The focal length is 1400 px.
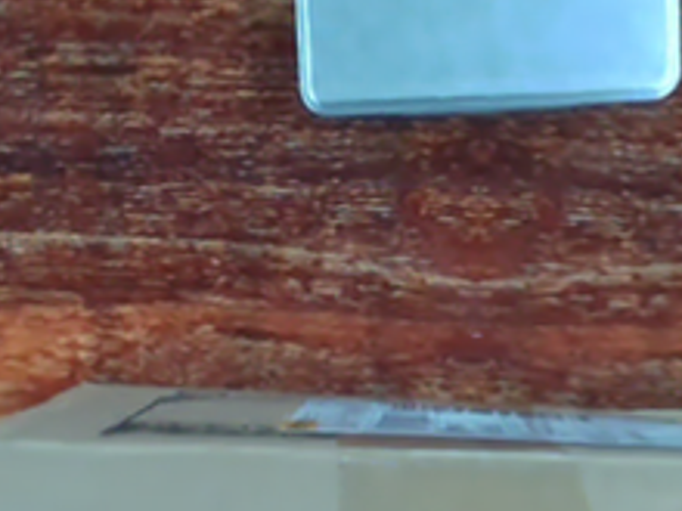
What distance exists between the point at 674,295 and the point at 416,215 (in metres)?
0.078

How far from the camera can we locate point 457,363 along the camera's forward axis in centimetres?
40.8

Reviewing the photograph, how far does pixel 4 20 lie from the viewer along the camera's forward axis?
0.408 metres

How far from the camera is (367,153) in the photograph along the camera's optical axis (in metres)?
0.407

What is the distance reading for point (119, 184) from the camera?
0.409 metres

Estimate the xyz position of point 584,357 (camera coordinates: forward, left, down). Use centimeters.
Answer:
(40.7, -7.1, 3.0)

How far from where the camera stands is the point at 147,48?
40.7 centimetres

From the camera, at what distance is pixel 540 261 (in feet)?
1.332

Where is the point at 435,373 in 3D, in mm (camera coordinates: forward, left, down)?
(408, -28, 34)

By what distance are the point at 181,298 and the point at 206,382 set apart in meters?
0.026

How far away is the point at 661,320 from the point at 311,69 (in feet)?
0.408

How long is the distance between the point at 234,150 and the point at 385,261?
5.5 cm

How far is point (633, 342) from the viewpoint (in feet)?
1.332

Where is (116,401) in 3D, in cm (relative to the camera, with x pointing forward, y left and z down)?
(37.9, 6.1, 4.0)

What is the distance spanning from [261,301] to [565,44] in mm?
113

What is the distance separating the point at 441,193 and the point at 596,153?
4.6 centimetres

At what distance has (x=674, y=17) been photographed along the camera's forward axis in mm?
391

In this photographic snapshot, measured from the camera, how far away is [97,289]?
0.410 m
